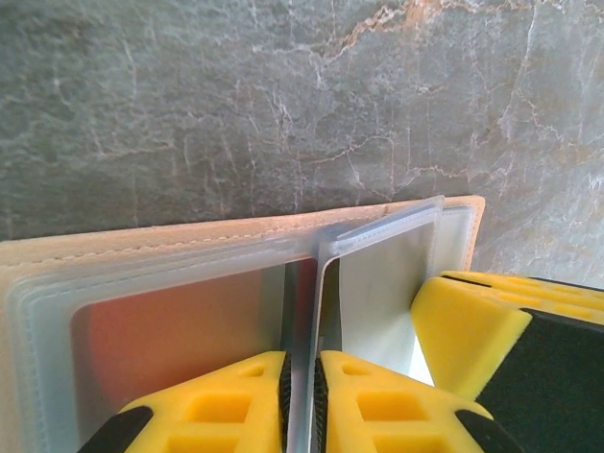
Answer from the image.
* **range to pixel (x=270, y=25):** 7cm
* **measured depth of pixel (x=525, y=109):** 15cm
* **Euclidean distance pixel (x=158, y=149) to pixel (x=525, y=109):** 14cm
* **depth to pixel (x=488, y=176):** 15cm
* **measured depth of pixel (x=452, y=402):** 6cm
